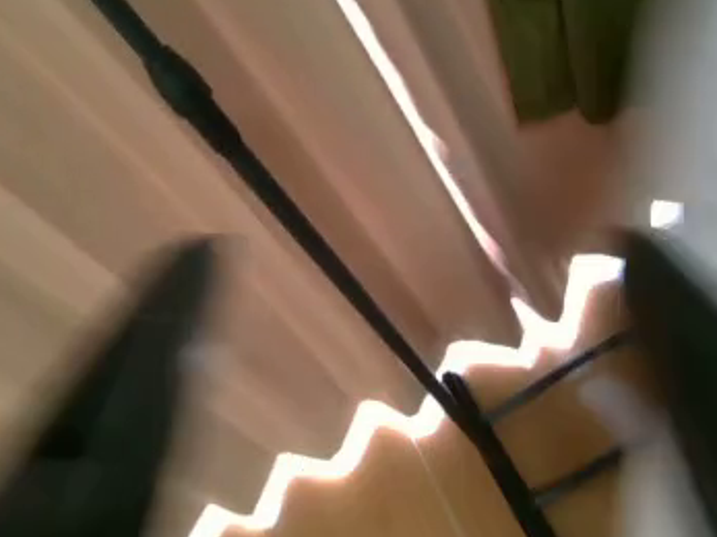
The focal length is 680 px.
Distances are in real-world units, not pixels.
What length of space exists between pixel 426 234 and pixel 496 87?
8.92 inches

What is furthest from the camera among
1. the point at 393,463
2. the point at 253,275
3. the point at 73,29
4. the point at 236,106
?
the point at 393,463

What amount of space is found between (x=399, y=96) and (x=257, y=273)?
1.099ft

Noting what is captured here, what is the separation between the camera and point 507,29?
75.9 cm

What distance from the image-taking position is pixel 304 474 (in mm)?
1250

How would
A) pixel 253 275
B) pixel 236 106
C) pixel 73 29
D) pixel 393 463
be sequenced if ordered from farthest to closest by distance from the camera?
pixel 393 463 → pixel 253 275 → pixel 236 106 → pixel 73 29

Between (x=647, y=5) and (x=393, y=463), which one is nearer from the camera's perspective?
(x=647, y=5)

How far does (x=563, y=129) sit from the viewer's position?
915 mm

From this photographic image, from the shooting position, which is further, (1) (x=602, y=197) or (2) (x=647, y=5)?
(1) (x=602, y=197)

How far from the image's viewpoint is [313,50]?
726mm

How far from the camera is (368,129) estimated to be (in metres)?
0.811

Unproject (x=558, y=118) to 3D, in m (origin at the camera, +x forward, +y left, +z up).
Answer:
(0.900, -0.266, 0.199)

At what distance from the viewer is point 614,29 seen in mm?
712

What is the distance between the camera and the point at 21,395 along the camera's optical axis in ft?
2.989

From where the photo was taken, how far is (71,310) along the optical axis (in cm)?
87.5

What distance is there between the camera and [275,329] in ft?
3.394

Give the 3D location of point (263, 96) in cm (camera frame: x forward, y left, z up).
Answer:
(78.8, 10.9, 19.9)

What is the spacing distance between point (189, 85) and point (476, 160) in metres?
0.473

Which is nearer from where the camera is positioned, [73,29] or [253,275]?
[73,29]

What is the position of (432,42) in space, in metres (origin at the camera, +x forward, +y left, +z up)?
(0.767, -0.084, 0.255)

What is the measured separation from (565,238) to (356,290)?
50.0 centimetres

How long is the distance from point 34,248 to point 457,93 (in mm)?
522

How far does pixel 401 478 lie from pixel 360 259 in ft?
1.362
